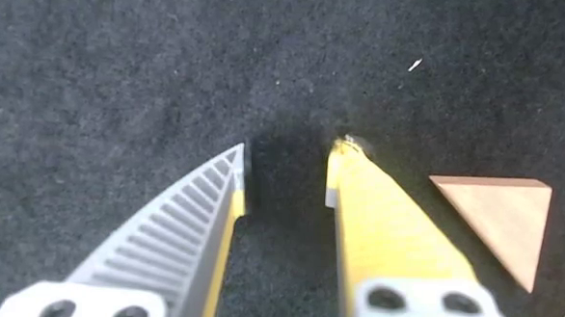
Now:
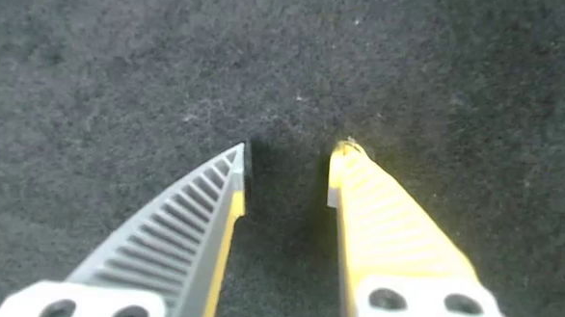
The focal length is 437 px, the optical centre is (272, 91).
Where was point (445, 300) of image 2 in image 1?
on the gripper
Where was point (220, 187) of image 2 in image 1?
moved
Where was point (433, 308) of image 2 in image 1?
on the gripper
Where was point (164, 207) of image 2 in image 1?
on the gripper
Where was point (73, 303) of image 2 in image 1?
on the gripper
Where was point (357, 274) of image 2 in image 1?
on the gripper
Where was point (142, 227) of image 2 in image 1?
on the gripper
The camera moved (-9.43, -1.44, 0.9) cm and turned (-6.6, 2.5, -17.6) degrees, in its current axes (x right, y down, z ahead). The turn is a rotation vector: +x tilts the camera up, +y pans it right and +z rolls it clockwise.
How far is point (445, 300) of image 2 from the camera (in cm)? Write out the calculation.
Match in image 1: it moves with the camera, so can't triangulate
Depth: about 7.1 cm
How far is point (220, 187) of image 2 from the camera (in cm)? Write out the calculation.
Match in image 1: it moved, so can't triangulate
Depth: about 10.1 cm
